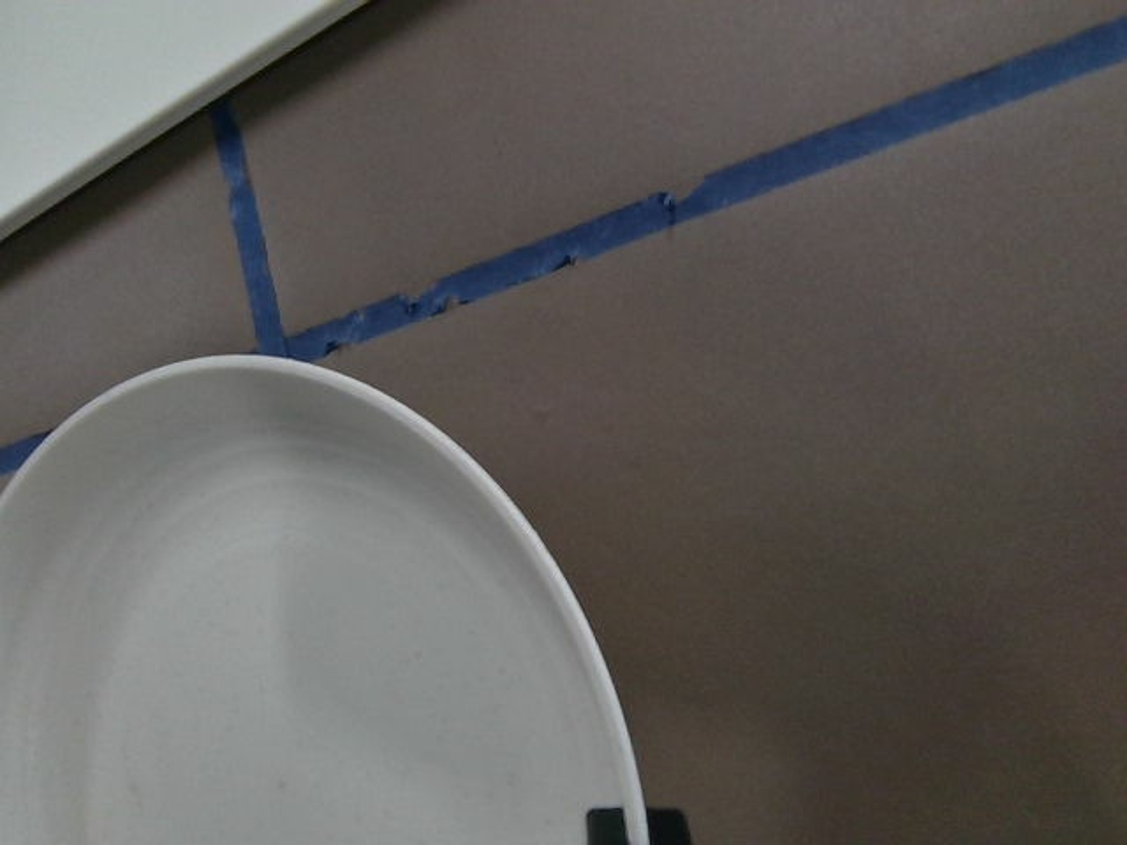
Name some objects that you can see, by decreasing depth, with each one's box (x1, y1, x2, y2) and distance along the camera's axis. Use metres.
blue tape: [0, 433, 48, 475], 0.282 m
white board: [0, 0, 361, 239], 0.276 m
blue tape: [210, 100, 287, 356], 0.255 m
blue tape: [287, 16, 1127, 361], 0.189 m

